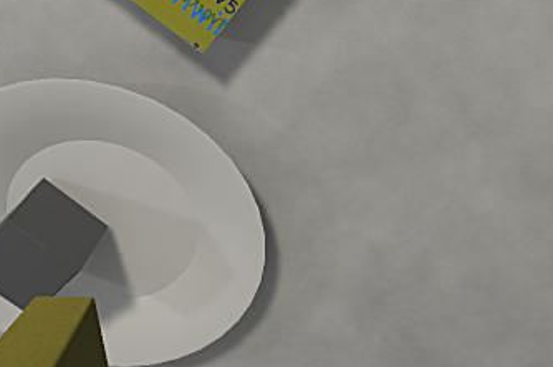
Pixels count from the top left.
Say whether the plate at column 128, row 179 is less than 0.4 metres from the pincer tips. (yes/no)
yes
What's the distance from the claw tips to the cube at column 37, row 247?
0.310 metres
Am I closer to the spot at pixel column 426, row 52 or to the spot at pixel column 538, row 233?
the spot at pixel column 426, row 52
